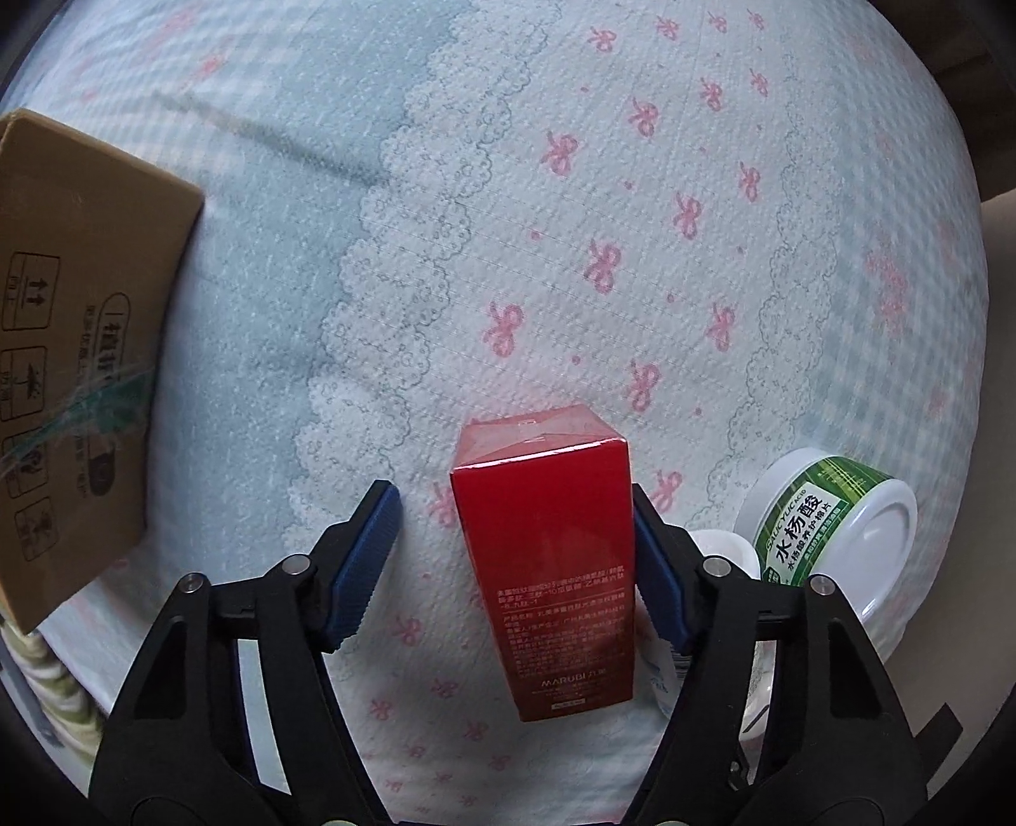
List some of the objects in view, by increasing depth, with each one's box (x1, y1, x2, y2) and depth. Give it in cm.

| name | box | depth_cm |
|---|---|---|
| red box | [451, 405, 634, 721] | 8.5 |
| white bottle | [638, 530, 775, 741] | 9.4 |

